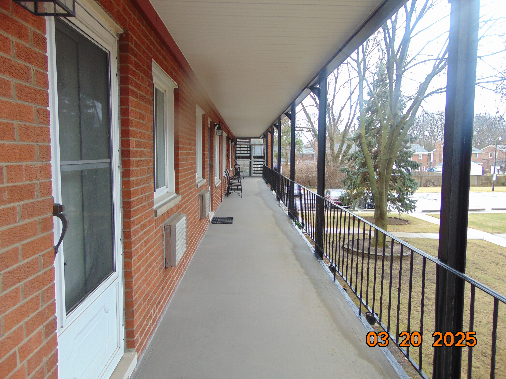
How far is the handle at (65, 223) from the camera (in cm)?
158.0
